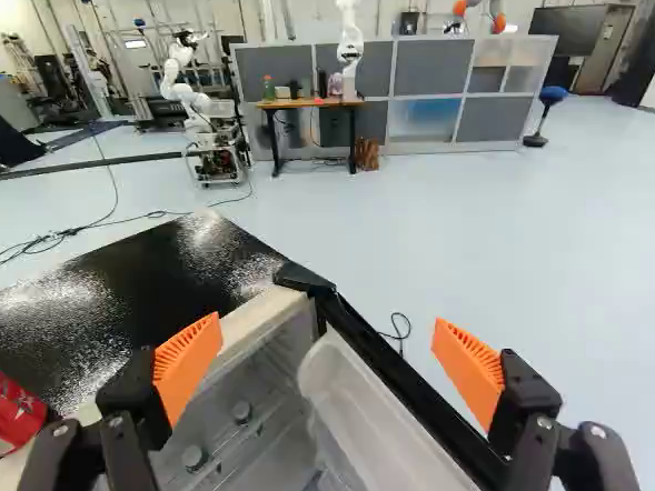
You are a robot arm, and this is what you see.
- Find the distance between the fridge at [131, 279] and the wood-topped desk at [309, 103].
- About 272.2 centimetres, straight-line.
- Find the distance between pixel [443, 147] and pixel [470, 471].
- About 389.5 centimetres, straight-line.
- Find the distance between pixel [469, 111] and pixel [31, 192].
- About 509.2 centimetres, straight-line.
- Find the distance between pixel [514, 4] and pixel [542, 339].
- About 822.4 centimetres, straight-line.
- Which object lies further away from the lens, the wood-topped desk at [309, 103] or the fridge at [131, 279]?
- The wood-topped desk is deeper.
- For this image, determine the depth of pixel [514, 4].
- It's about 607.7 centimetres away.
